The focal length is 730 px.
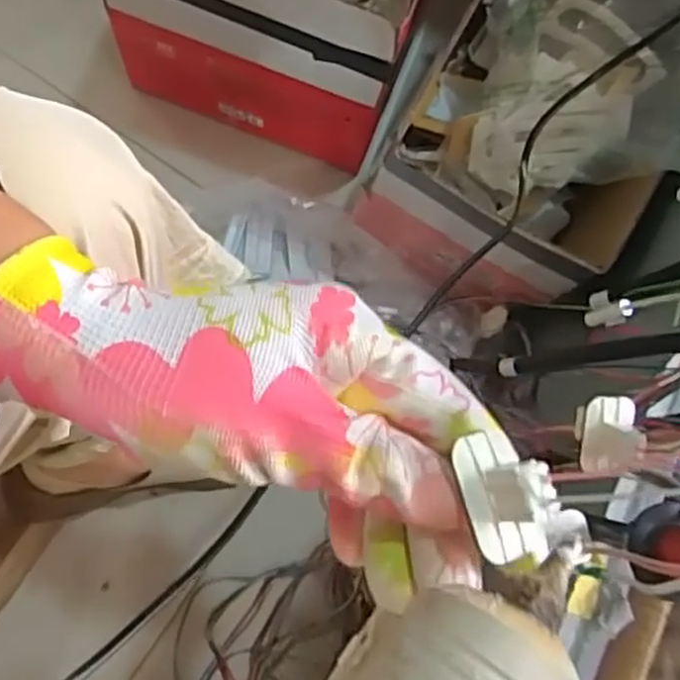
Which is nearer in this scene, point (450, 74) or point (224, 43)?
point (224, 43)

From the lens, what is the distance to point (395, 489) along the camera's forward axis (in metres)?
0.20

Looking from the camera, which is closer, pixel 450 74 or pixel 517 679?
pixel 517 679

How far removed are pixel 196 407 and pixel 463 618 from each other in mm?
76

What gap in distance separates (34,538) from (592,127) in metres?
0.59

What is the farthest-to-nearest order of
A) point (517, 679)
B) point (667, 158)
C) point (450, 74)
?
point (450, 74) → point (667, 158) → point (517, 679)

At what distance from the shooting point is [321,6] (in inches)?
19.96

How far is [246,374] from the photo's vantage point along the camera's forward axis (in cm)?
18.8

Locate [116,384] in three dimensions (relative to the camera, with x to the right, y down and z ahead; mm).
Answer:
(-59, 11, 187)

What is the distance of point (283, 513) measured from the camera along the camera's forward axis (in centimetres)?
71.3

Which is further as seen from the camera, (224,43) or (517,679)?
(224,43)

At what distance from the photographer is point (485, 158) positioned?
0.60 m

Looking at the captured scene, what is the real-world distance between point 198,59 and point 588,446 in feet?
1.60

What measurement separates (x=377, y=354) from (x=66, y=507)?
51.9 cm

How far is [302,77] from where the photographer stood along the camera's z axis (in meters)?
0.60

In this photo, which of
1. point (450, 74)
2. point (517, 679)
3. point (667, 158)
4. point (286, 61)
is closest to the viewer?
point (517, 679)

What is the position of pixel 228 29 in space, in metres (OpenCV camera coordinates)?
(-0.091, -0.253, 0.570)

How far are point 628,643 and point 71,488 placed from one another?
1.349 ft

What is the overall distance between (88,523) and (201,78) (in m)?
0.44

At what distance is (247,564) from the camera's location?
2.275ft

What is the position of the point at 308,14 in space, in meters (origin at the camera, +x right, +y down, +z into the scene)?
(-0.024, -0.239, 0.520)

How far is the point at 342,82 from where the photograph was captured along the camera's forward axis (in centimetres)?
58.5

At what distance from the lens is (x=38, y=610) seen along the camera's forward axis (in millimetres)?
685
